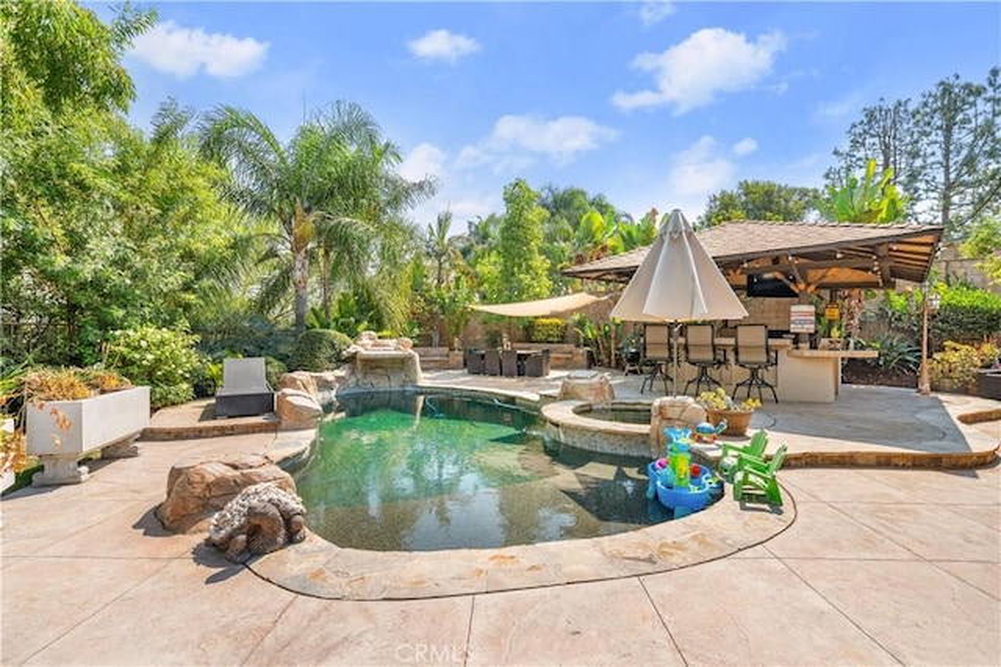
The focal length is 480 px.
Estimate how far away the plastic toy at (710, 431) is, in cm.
561.3
